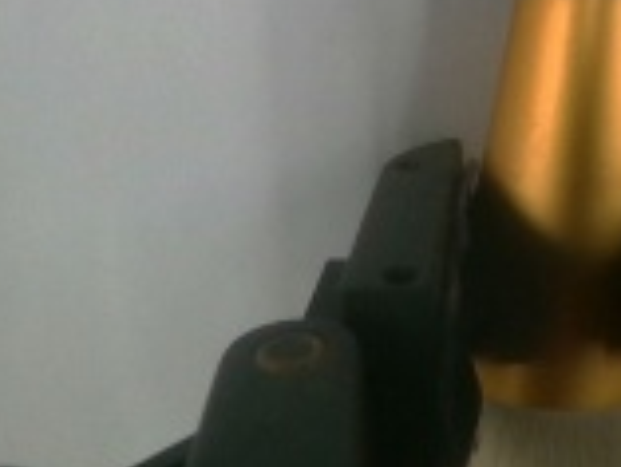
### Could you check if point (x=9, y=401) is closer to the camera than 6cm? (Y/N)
N

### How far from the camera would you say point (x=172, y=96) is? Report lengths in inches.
Roughly 4.3in

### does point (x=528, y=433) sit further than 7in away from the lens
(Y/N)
N

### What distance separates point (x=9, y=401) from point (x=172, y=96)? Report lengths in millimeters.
Roughly 45mm

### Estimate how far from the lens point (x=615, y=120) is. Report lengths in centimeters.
Roughly 7.8cm

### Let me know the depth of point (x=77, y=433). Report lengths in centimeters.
Roughly 12.3cm

